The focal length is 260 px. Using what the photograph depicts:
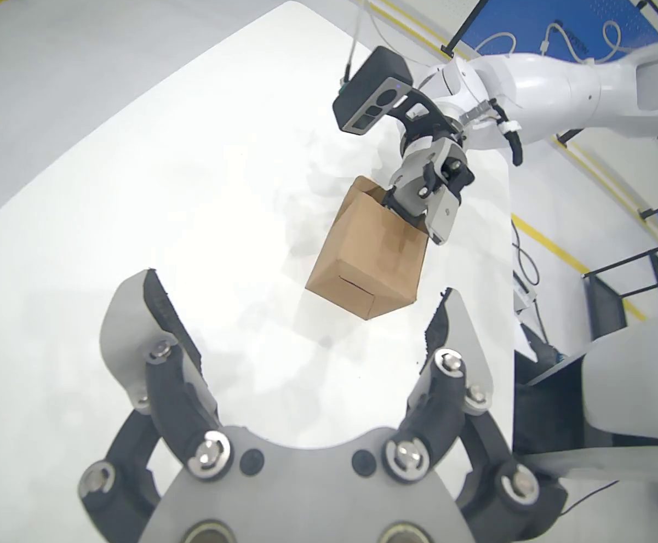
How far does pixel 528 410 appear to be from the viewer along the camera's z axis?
2.102ft

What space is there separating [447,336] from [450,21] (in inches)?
125.21

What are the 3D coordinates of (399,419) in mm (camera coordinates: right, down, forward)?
(73, 154, 269)

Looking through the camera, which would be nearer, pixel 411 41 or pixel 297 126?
pixel 297 126

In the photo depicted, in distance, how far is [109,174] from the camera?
0.769ft

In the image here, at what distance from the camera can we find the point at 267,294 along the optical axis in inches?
10.24

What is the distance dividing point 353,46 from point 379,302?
530 mm

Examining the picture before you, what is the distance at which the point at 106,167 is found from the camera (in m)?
0.235

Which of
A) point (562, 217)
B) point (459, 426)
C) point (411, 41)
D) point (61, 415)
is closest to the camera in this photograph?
point (459, 426)

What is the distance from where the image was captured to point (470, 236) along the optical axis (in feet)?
1.491

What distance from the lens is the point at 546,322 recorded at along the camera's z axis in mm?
1450

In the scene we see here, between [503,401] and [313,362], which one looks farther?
[503,401]

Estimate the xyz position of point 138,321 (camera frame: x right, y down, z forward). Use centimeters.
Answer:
(-5.8, 1.5, 7.5)

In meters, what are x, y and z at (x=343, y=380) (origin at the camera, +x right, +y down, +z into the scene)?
(0.014, 0.109, 0.260)

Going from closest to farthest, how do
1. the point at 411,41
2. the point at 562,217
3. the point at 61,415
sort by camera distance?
1. the point at 61,415
2. the point at 562,217
3. the point at 411,41

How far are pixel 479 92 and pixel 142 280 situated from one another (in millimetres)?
366

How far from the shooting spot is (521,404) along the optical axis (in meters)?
0.662

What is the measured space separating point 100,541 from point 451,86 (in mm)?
500

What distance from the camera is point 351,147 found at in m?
0.405

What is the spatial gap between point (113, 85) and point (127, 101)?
106mm

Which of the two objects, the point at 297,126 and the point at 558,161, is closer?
the point at 297,126

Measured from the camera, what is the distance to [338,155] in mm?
386

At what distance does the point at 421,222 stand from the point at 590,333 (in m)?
2.017
